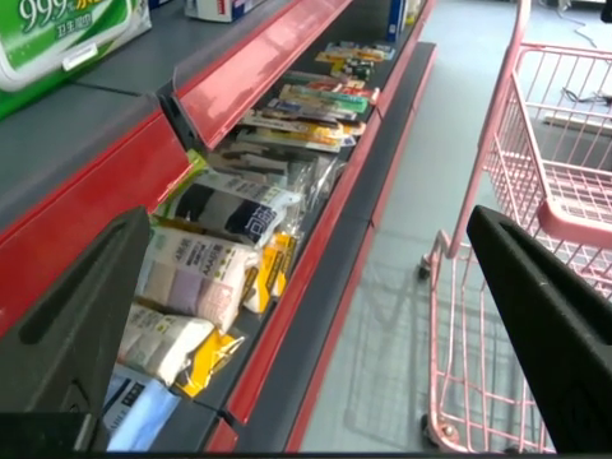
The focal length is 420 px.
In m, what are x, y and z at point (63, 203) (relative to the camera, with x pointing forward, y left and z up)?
(0.180, 0.107, 0.011)

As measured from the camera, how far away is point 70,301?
0.08 meters

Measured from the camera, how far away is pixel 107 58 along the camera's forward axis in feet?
0.91

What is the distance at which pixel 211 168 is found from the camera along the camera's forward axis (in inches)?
29.07

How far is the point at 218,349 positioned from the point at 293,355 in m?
0.44

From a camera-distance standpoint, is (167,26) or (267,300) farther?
(267,300)

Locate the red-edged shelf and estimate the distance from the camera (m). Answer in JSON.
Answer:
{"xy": [255, 77], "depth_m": 0.311}

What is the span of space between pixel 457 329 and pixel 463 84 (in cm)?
166.3

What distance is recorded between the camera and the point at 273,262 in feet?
2.10

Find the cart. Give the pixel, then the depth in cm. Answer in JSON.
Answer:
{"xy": [587, 230], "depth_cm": 46.6}

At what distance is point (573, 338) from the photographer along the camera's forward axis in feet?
0.28

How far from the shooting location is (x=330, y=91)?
1150mm

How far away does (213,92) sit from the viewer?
266 mm

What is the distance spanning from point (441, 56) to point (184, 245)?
2.50 m

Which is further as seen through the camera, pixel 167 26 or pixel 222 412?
pixel 222 412

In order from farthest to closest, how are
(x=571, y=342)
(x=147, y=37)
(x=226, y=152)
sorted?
(x=226, y=152), (x=147, y=37), (x=571, y=342)

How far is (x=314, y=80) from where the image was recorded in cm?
118.6

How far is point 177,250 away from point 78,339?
554mm

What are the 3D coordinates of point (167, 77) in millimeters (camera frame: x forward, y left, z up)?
(252, 84, 92)
